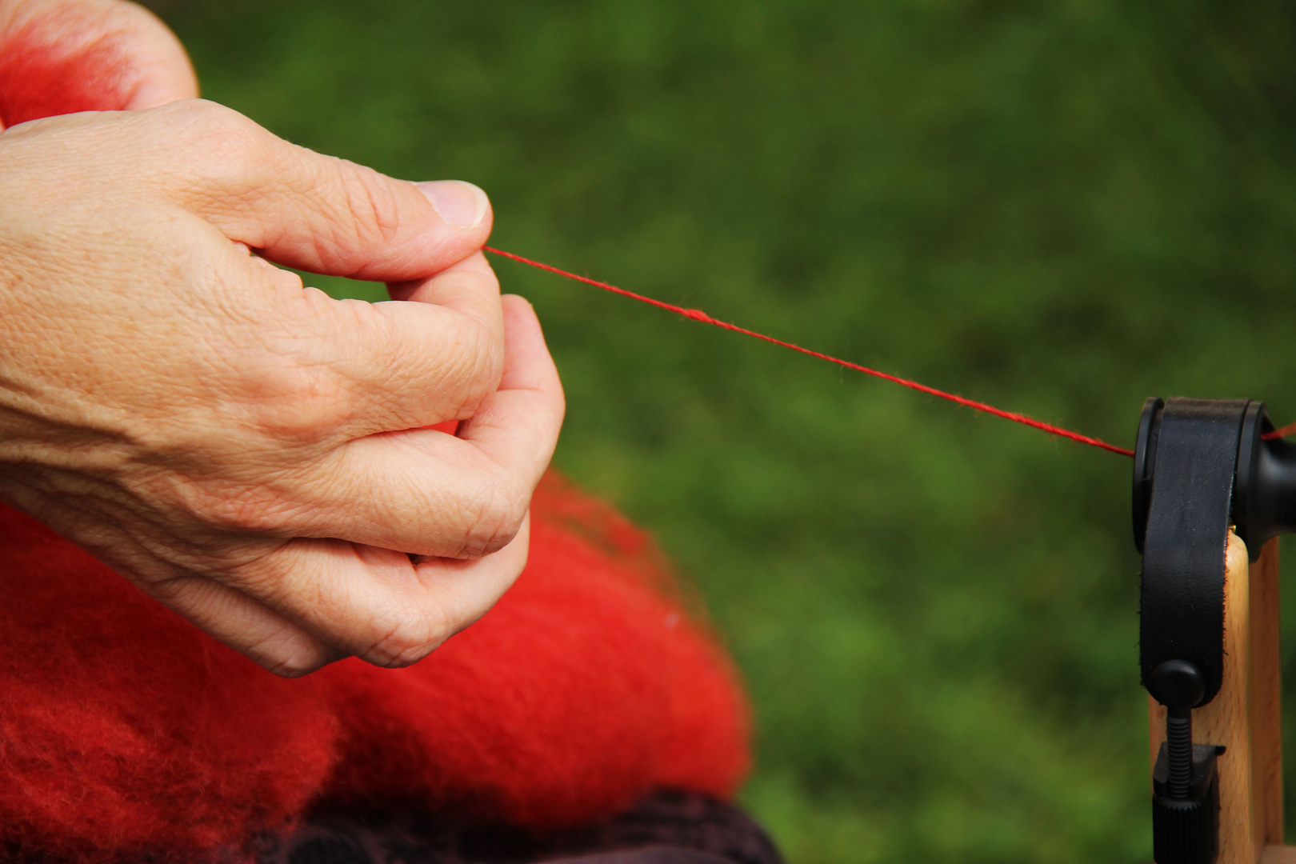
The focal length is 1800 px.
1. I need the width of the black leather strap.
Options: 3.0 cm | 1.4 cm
1.4 cm
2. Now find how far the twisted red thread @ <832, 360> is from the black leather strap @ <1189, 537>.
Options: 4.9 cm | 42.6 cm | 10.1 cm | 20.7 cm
10.1 cm
